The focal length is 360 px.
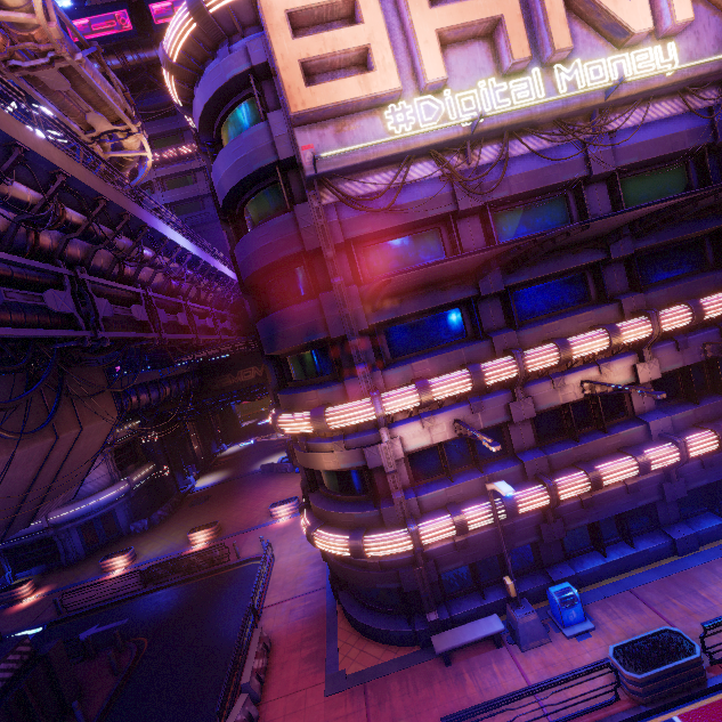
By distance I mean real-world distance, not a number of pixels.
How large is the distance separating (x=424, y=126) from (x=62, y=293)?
42.1 feet

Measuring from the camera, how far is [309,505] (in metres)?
16.2

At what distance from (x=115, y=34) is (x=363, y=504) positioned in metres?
48.0

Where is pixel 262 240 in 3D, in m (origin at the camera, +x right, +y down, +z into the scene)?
(-3.40, -4.21, 12.65)

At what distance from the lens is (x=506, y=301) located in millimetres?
13323

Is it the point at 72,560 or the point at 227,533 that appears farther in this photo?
the point at 72,560

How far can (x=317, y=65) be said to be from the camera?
34.7 feet

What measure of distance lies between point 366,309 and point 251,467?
35.0 meters

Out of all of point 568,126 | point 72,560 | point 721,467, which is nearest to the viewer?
point 568,126

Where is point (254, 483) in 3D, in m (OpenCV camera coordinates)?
(-10.48, 12.05, 36.18)

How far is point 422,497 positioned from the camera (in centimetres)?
1313

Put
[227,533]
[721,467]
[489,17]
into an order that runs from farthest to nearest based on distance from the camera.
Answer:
1. [227,533]
2. [721,467]
3. [489,17]

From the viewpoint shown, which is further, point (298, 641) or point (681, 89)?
point (298, 641)

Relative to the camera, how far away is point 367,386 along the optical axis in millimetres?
12458

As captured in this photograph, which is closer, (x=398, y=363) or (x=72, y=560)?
(x=398, y=363)

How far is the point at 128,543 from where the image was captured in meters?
30.2

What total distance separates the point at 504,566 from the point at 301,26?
19478mm

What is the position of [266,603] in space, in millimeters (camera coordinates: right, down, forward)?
(-4650, 11937, 18012)

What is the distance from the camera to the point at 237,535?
2610 centimetres

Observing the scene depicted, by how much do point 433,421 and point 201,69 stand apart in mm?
14843

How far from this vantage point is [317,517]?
1494 cm

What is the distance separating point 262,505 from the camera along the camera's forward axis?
30.1 meters

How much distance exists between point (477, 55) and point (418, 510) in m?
15.0
